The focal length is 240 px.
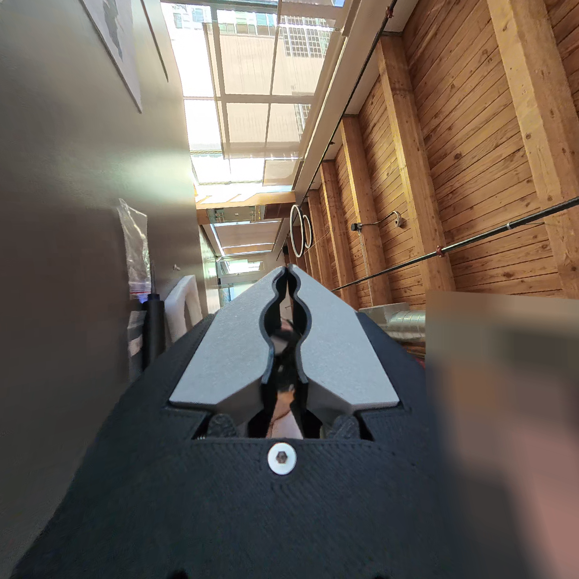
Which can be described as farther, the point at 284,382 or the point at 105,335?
the point at 284,382

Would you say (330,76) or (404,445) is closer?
(404,445)

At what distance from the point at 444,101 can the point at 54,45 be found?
355.8 cm

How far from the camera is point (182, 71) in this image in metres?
3.420

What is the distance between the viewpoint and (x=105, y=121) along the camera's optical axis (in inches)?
7.03

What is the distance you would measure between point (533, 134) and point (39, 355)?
254.2 cm

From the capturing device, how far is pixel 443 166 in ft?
8.841

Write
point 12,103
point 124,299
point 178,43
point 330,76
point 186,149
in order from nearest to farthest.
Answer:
1. point 12,103
2. point 124,299
3. point 186,149
4. point 178,43
5. point 330,76

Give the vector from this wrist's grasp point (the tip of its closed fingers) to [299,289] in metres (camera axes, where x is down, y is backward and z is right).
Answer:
(0.014, 0.042, 0.005)

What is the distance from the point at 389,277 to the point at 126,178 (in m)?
4.113

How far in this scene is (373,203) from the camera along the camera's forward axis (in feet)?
13.360

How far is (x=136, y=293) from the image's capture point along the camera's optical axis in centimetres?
19.1

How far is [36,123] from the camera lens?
0.112 metres

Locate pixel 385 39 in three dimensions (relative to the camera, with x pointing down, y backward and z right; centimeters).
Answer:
(-310.0, -300.7, 118.9)

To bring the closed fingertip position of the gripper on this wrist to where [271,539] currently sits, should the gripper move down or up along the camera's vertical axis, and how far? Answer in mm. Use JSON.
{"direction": "down", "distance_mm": 56}

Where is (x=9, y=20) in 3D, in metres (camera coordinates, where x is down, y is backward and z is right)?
(-0.116, -0.104, -0.120)

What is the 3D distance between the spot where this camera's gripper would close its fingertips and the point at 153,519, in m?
0.125

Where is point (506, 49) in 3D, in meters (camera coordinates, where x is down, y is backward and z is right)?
(-1.695, -1.712, 1.532)

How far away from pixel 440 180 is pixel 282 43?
276.8cm

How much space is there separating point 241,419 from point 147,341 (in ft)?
0.507

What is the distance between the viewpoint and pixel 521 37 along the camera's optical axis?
1.634m

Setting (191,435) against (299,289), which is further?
(299,289)

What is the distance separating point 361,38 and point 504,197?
2693 mm

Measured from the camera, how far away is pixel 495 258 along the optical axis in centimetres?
225.9

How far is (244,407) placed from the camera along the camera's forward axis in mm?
70

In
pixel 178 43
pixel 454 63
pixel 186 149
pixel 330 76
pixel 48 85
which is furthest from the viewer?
pixel 330 76

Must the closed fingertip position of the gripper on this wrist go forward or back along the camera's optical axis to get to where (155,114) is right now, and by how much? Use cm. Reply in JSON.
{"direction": "forward", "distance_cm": 16.4}
